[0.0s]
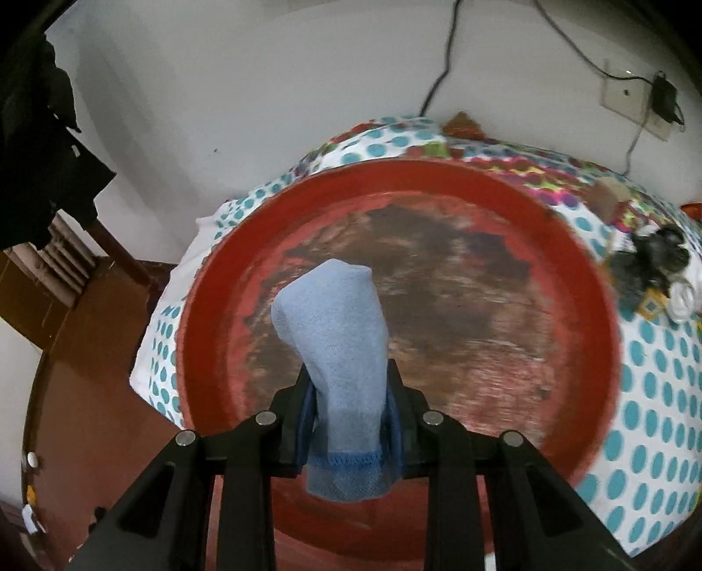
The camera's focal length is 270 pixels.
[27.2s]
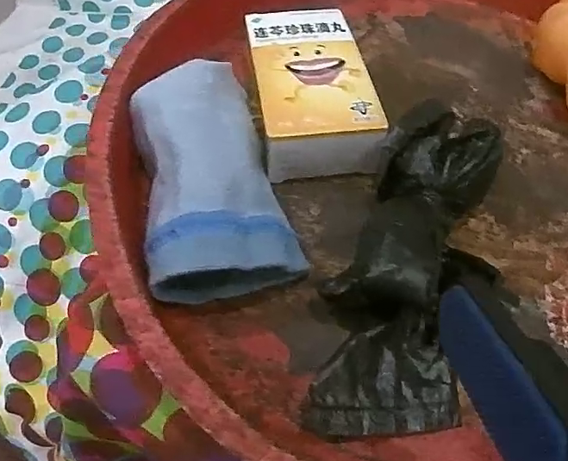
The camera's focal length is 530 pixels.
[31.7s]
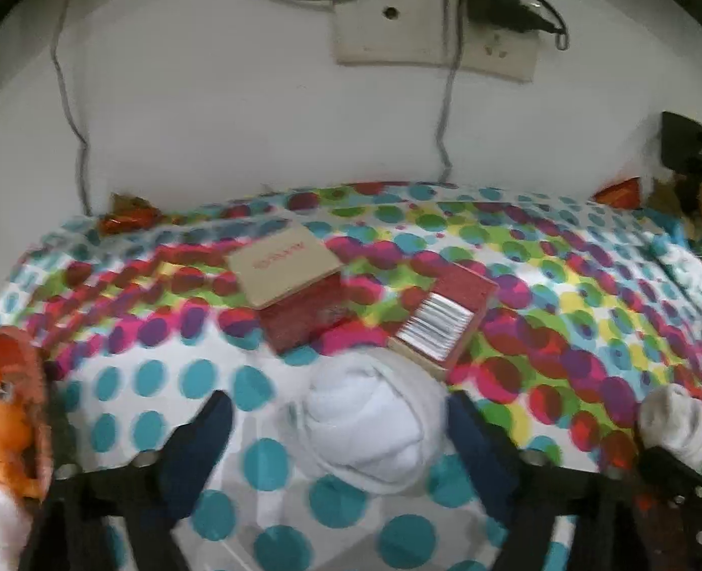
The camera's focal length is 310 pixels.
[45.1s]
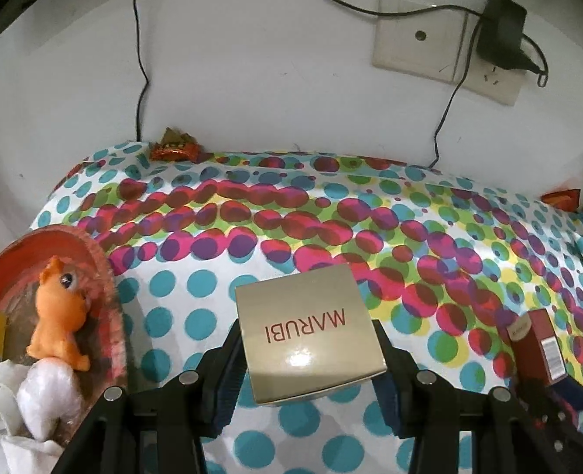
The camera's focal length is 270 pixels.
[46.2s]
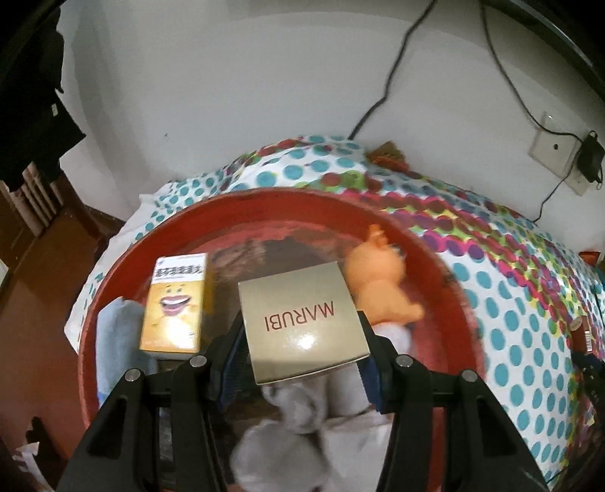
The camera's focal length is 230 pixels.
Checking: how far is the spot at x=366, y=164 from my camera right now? Its depth is about 29.8 cm.
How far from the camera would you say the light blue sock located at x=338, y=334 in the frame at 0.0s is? The depth is 9.8 cm.
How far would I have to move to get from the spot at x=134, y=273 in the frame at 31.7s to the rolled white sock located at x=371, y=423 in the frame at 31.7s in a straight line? I'd say 22.1 cm.
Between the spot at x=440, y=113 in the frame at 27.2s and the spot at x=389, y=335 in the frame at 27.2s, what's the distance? That's roughly 9.4 cm.
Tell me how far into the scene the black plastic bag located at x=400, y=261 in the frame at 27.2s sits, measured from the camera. It's roughly 16.9 cm from the lens.
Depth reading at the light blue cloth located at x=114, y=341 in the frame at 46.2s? 12.1 cm, roughly.
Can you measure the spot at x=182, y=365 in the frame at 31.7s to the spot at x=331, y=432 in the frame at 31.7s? About 10.3 cm apart.
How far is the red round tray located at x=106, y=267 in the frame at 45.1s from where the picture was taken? Roughly 15.7 cm.
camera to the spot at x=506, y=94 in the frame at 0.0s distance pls 25.8 cm from the camera.
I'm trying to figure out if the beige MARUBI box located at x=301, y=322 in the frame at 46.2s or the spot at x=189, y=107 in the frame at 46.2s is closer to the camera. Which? The closer one is the beige MARUBI box located at x=301, y=322 in the frame at 46.2s.
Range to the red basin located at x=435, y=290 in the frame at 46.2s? 17.6 cm from the camera.
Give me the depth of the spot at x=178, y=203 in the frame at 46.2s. About 46.9 cm.
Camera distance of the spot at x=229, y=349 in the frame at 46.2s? Maybe 8.3 cm.
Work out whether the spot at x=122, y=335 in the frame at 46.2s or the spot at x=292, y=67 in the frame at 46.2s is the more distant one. The spot at x=292, y=67 in the frame at 46.2s is deeper.
